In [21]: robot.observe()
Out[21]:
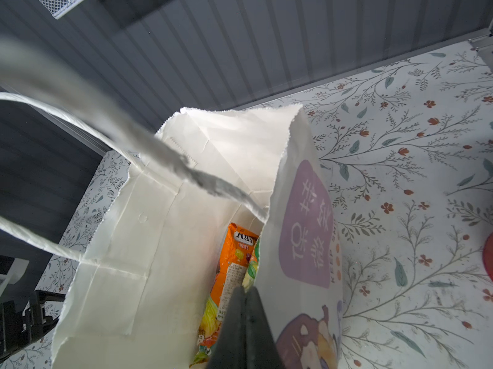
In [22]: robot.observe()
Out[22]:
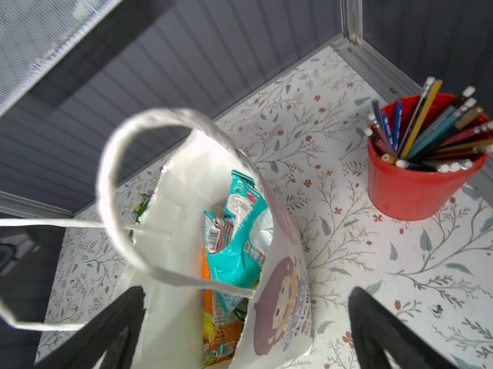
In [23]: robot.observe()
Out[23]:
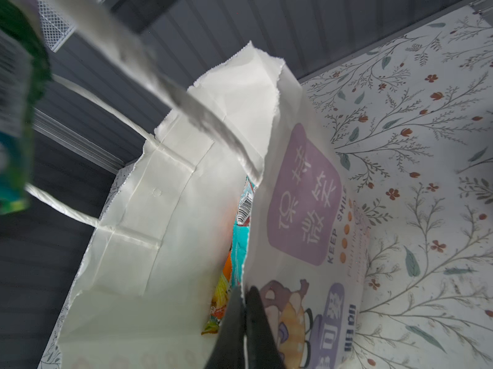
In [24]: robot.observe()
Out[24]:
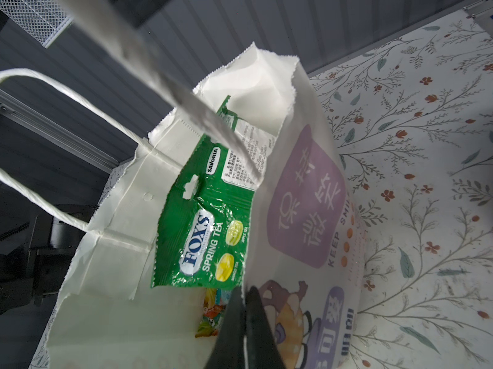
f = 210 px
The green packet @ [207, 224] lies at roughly 0.17 metres from the camera.
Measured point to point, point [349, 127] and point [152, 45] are 0.49 metres apart.
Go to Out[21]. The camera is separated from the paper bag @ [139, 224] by 0.20 metres.
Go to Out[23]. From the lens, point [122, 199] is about 0.18 metres away.
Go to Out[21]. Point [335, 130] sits 0.43 metres from the camera.
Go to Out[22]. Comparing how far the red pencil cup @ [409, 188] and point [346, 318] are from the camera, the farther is point [346, 318].
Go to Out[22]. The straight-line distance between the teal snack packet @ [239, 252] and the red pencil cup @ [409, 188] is 0.22 metres.
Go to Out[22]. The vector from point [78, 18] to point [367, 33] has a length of 0.63 metres.
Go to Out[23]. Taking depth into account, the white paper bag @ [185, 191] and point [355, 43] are 0.52 metres apart.
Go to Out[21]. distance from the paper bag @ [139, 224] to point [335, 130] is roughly 0.40 metres
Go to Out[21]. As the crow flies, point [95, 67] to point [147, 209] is 0.60 metres.
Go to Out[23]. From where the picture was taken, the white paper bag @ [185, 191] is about 0.22 metres away.
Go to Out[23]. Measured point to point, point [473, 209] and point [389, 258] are 0.11 metres apart.
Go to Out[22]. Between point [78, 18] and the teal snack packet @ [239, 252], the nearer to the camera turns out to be the teal snack packet @ [239, 252].
